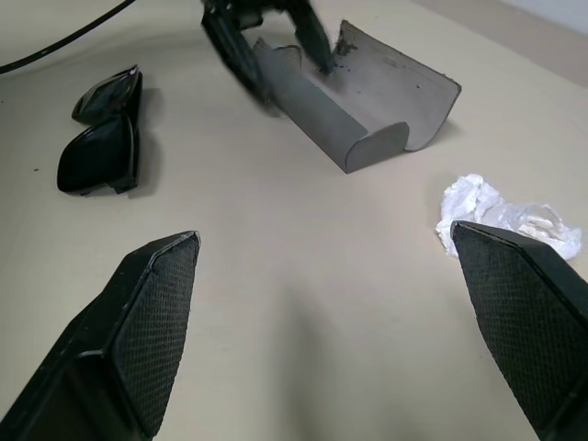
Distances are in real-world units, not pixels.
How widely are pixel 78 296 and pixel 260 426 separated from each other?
0.106 m

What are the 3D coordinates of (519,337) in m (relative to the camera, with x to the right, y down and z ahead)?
(0.045, 0.024, 0.072)

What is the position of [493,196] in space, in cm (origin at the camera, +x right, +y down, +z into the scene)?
(12.9, -1.5, 23.1)

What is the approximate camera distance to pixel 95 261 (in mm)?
187

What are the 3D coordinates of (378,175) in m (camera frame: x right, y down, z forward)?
(0.062, -0.032, 0.258)

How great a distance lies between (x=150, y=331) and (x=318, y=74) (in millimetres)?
331

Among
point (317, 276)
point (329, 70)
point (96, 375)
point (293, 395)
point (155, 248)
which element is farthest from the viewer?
point (329, 70)

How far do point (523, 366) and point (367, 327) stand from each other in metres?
0.106

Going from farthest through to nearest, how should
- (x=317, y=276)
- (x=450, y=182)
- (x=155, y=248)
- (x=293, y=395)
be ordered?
(x=450, y=182)
(x=317, y=276)
(x=293, y=395)
(x=155, y=248)

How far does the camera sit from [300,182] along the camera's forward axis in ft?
0.804

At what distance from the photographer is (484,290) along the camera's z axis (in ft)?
0.277

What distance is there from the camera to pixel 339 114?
253mm

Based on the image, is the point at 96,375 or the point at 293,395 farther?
the point at 293,395

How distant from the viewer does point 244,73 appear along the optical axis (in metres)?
0.270

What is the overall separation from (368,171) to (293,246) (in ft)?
0.301

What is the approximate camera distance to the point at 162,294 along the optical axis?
74mm

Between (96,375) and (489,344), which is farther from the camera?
(489,344)

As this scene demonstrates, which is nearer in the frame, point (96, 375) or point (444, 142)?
point (96, 375)

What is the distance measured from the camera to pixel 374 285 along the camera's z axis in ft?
0.627

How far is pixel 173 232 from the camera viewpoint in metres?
0.204

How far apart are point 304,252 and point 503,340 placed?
0.131 m

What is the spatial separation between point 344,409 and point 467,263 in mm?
89

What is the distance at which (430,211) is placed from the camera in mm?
235
